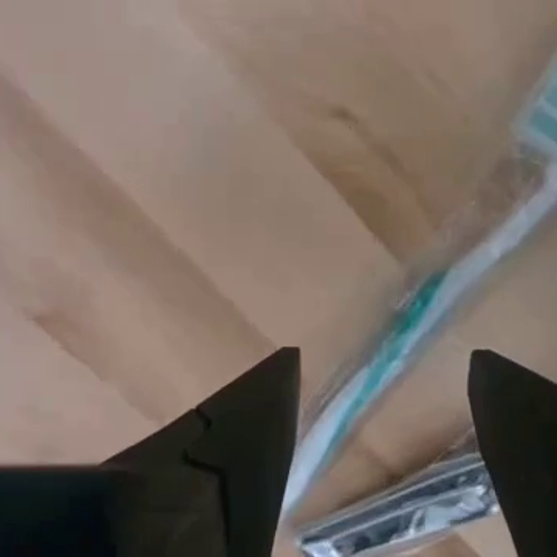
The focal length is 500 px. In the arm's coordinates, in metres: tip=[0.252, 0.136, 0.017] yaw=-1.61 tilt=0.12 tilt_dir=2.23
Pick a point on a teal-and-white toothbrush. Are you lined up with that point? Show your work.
Teal-and-white toothbrush: pixel (477, 252)
Going straight down, the gripper lands at: (395, 301)
Error right in the image ≈ 0.020 m
Error up in the image ≈ 0.015 m
Image right, in the arm's axes = (cos(yaw), sin(yaw)) = (cos(-1.61), sin(-1.61)) = (-0.039, -0.999)
Image up, in the arm's axes = (-sin(yaw), cos(yaw)) = (0.999, -0.039)
Move = error right × image right + error up × image up = 0.020 × (-0.039, -0.999) + 0.015 × (0.999, -0.039) = (0.014, -0.021) m
Target = tip + move = (0.252, 0.136) + (0.014, -0.021) = (0.266, 0.115) m
Distance to move = √(0.014² + (-0.021)²) = 0.025 m
Lined up (within 0.02 m)? 0.025 ≥ 0.02, so no
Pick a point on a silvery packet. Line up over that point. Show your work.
Silvery packet: pixel (398, 508)
Going straight down, the gripper lands at: (395, 301)
Error right in the image ≈ 0.004 m
Error up in the image ≈ -0.073 m
Image right, in the arm's axes = (cos(yaw), sin(yaw)) = (cos(-1.61), sin(-1.61)) = (-0.039, -0.999)
Image up, in the arm's axes = (-sin(yaw), cos(yaw)) = (0.999, -0.039)
Move = error right × image right + error up × image up = 0.004 × (-0.039, -0.999) + (-0.073) × (0.999, -0.039) = (-0.073, -0.001) m
Target = tip + move = (0.252, 0.136) + (-0.073, -0.001) = (0.179, 0.135) m
Distance to move = √((-0.073)² + (-0.001)²) = 0.073 m
Lined up before the move (within 0.02 m)? 0.073 ≥ 0.02, so no
